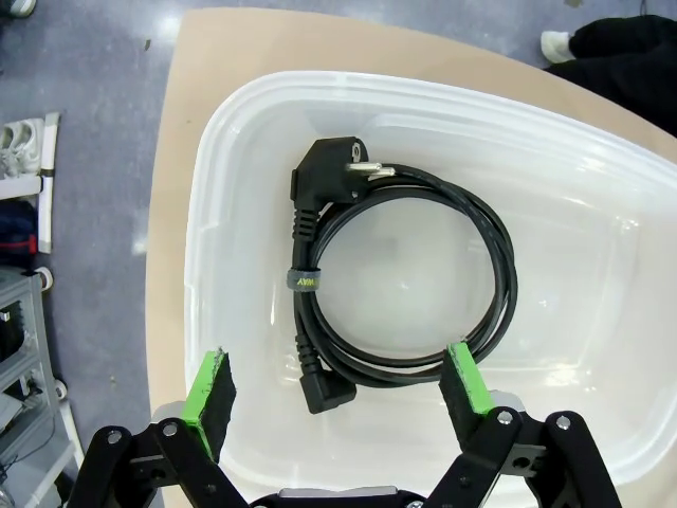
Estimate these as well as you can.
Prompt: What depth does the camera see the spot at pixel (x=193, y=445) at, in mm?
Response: 87 millimeters

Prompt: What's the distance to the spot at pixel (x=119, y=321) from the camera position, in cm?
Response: 122.0 centimeters

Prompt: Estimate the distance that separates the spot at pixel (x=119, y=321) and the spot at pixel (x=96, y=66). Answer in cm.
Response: 91.5 centimeters

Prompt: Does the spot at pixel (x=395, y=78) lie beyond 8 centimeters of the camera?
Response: yes

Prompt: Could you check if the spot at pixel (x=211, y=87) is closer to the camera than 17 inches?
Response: yes

